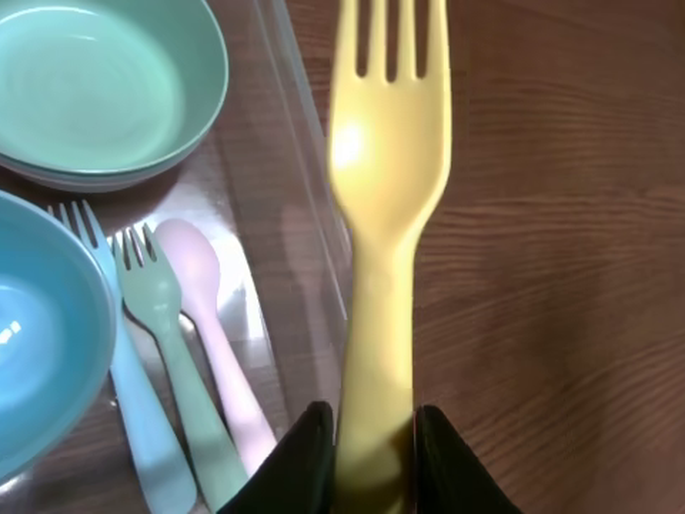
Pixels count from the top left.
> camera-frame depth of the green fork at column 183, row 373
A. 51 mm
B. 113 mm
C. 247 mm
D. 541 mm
C.
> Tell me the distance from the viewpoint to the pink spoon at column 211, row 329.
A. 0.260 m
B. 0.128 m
A.
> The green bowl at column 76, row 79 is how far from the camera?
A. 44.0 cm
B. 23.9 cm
B.
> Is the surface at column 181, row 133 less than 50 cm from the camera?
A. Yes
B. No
A.
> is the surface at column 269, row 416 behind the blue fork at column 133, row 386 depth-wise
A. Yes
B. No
A.
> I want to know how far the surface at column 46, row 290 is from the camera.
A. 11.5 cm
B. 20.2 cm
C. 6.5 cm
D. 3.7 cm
B.
